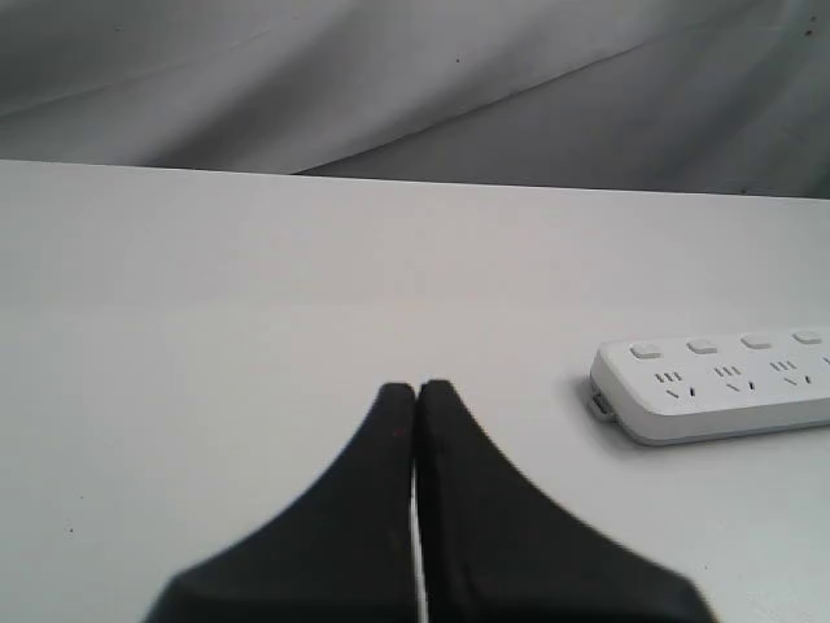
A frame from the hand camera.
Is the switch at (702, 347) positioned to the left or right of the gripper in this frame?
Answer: Going by the photo, right.
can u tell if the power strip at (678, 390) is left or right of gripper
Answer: From what I can see, right.
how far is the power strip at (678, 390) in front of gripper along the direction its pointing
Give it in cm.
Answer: About 23.6cm.
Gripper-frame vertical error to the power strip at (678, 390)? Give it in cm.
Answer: You'd move 12.2cm down.
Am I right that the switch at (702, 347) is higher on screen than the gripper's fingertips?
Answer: Yes.
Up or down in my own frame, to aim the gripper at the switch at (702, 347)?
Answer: It's down.
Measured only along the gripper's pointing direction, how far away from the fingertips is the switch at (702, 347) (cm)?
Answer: About 27.9cm.
